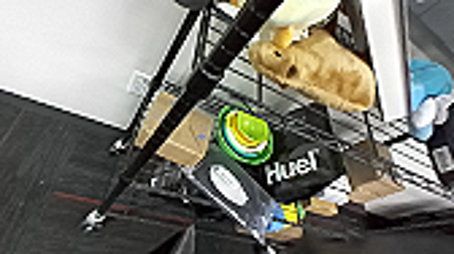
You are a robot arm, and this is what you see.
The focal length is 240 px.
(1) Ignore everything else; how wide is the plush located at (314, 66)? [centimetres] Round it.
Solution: Something like 9 cm.
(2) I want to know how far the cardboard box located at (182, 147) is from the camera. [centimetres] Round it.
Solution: Around 60 cm.
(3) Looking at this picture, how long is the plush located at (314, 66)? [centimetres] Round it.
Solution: close to 17 cm
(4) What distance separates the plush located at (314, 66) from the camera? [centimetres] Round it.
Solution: It's roughly 31 cm from the lens.
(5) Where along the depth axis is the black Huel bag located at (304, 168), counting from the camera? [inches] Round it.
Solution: That's 28 in.
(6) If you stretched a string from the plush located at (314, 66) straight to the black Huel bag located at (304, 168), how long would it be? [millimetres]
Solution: Just about 449 mm.
